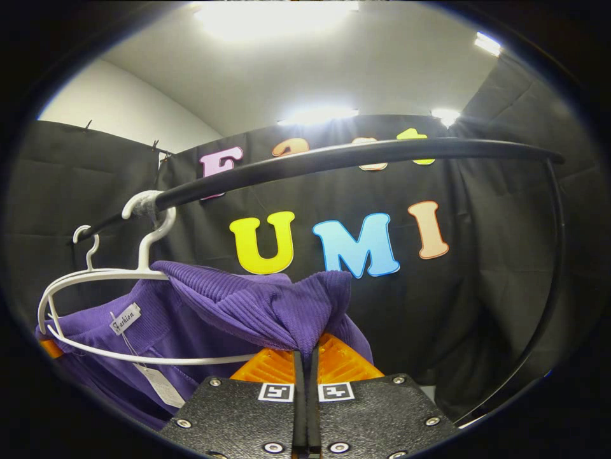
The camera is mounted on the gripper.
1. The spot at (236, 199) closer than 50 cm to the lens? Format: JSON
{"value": false}
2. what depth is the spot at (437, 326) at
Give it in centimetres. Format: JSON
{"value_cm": 66.8}
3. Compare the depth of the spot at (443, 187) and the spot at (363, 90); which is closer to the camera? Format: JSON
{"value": "spot at (443, 187)"}
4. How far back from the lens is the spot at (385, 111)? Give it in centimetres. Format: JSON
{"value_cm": 212.7}
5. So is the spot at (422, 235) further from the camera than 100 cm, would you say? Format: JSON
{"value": false}
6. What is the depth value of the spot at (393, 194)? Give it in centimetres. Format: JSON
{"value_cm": 76.9}
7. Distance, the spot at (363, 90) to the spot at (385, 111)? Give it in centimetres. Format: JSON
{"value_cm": 54.2}
